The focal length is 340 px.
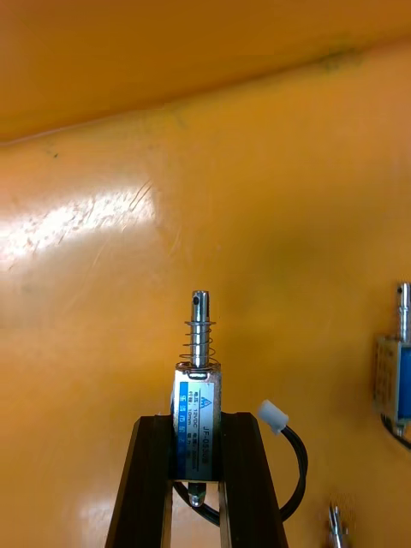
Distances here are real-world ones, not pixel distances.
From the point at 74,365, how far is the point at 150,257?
2.16 inches

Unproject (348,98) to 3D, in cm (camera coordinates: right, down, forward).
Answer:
(6.1, -6.8, 13.4)

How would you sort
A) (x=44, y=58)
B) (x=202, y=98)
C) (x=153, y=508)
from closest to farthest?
1. (x=153, y=508)
2. (x=44, y=58)
3. (x=202, y=98)

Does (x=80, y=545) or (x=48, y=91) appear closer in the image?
(x=48, y=91)

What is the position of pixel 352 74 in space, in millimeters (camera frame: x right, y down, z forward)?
(62, -77, 134)

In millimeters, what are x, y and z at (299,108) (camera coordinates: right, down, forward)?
(41, -63, 134)

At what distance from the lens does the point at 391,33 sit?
0.416 ft

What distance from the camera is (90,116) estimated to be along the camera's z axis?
0.427 feet

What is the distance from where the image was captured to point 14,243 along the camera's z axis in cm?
13.6

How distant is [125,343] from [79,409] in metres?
0.035

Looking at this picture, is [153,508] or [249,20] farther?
[249,20]

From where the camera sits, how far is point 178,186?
0.136 metres

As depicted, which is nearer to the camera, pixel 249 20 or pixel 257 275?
pixel 249 20

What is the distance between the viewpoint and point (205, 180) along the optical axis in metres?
0.136

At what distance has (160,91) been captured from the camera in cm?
12.5

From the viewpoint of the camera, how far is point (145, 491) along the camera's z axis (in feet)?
0.243

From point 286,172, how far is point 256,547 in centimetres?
11.9

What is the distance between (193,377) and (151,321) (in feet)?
0.152

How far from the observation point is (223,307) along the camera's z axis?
0.139 meters

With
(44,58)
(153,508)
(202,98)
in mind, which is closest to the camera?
(153,508)

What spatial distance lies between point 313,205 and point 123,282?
0.083m

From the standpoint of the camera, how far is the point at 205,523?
14.4cm
